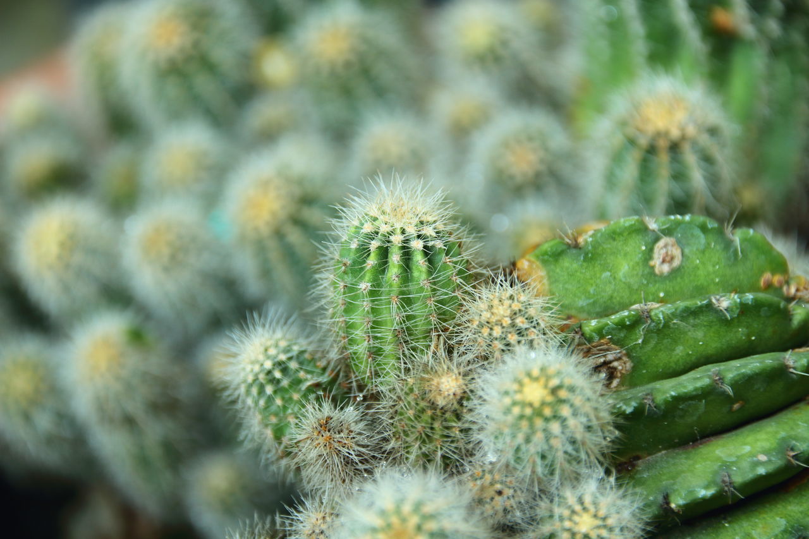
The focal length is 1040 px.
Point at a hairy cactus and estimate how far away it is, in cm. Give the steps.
Location: (392, 276)
Endpoints: (366, 383), (415, 185)
Size in the image = √((415 - 366)² + (383 - 185)²) = 204 px
Actual size ≈ 4.1 cm
Depth = focal length × actual size / size in the image = 1040 × 4.1 / 204 = 20.9 cm
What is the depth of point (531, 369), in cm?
19.1
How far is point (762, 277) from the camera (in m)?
0.220
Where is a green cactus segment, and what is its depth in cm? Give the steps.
Location: (653, 264)
Endpoints: (517, 273), (782, 256)
Size in the image = √((782 - 517)² + (273 - 256)²) = 266 px
Actual size ≈ 5.6 cm
Depth = focal length × actual size / size in the image = 1040 × 5.6 / 266 = 21.9 cm
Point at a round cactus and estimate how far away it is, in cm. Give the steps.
Location: (133, 407)
Endpoints: (100, 311), (170, 517)
Size in the image = √((170 - 100)² + (517 - 311)²) = 218 px
Actual size ≈ 5.7 cm
Depth = focal length × actual size / size in the image = 1040 × 5.7 / 218 = 27.2 cm
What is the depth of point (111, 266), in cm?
30.2
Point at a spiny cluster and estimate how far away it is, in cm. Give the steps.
Location: (276, 377)
Endpoints: (273, 314), (279, 450)
Size in the image = √((279 - 273)² + (450 - 314)²) = 136 px
Actual size ≈ 2.8 cm
Depth = focal length × actual size / size in the image = 1040 × 2.8 / 136 = 21.4 cm
